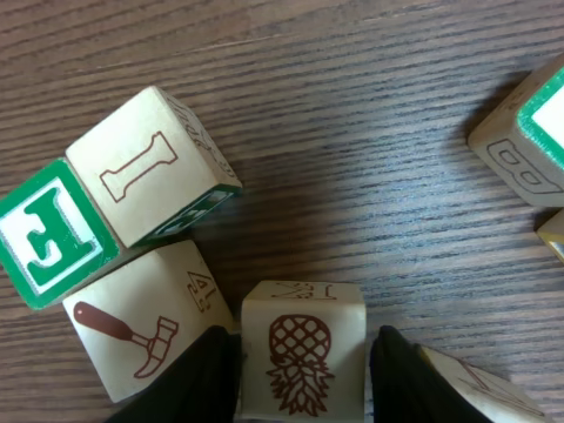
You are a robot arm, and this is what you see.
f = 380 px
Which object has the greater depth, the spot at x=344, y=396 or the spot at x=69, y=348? The spot at x=69, y=348.
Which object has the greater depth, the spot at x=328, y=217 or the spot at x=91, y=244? The spot at x=328, y=217.
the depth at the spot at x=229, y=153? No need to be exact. Roughly 12 centimeters.
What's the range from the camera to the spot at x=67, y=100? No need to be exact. Roughly 13 centimeters.
